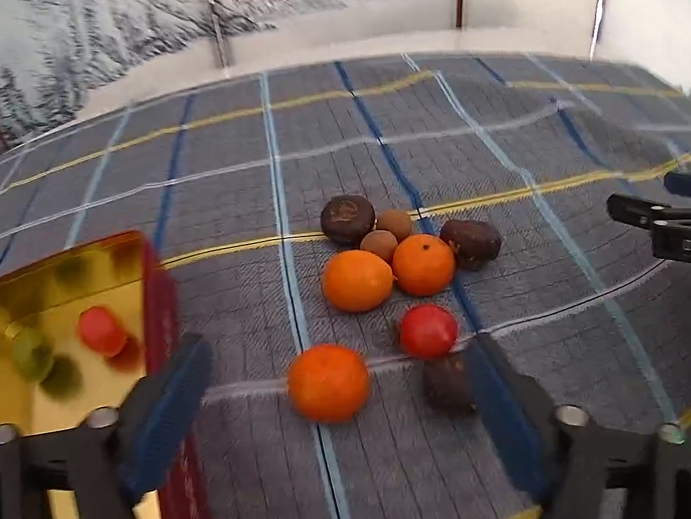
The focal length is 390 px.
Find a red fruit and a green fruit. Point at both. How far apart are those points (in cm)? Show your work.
Red fruit: at (429, 330), depth ≈ 19.3 cm
Green fruit: at (31, 350), depth ≈ 18.7 cm
Offset across the image ≈ 24.9 cm
Depth offset = 19.3 - 18.7 = 0.6 cm
Total distance = sqrt(offset across the image^2 + depth offset^2) = sqrt(24.9^2 + 0.6^2) = 24.9 cm
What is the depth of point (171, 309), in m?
0.230
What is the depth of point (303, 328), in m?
0.226
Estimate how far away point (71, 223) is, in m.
0.321
